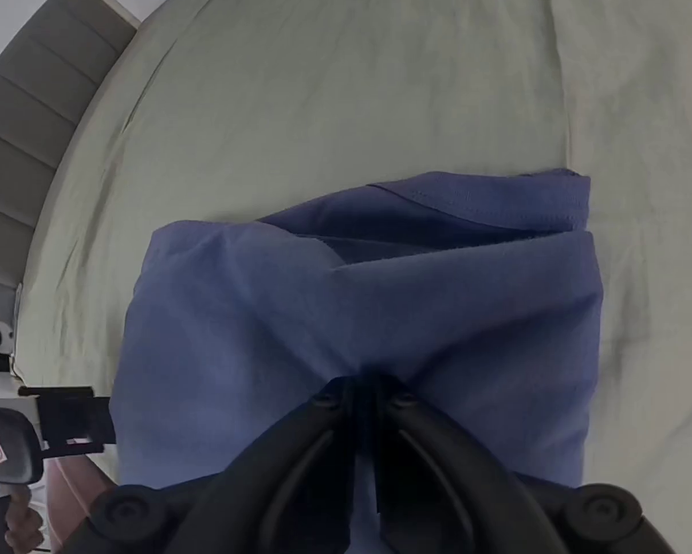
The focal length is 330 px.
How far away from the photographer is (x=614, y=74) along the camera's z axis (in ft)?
0.334

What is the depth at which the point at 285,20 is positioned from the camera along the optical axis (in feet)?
0.774

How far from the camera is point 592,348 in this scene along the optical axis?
3.43 inches

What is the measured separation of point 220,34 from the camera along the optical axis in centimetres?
29.5

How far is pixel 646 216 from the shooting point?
0.296 feet

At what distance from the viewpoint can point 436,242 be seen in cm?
12.3

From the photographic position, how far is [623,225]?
0.094 m

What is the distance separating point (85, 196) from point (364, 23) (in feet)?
1.387

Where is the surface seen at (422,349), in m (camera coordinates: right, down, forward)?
(0.025, 0.024, 0.104)

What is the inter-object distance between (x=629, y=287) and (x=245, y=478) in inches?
5.25

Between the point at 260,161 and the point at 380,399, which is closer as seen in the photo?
the point at 380,399

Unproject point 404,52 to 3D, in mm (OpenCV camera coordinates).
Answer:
(34, -133, 161)

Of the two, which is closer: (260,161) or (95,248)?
(260,161)

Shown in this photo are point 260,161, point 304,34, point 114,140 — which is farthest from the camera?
point 114,140

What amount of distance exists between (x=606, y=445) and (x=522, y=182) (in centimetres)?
10.6

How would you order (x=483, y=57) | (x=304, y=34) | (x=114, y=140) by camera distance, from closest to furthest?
1. (x=483, y=57)
2. (x=304, y=34)
3. (x=114, y=140)

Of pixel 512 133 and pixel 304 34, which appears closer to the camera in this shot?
pixel 512 133

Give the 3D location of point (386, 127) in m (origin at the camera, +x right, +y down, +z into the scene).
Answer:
(0.020, -0.076, 0.153)

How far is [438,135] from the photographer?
13.9 centimetres

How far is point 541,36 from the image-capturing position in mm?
124

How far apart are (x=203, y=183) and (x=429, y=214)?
167mm

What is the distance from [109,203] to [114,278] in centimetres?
11.0

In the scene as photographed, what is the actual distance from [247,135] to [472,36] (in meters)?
0.159
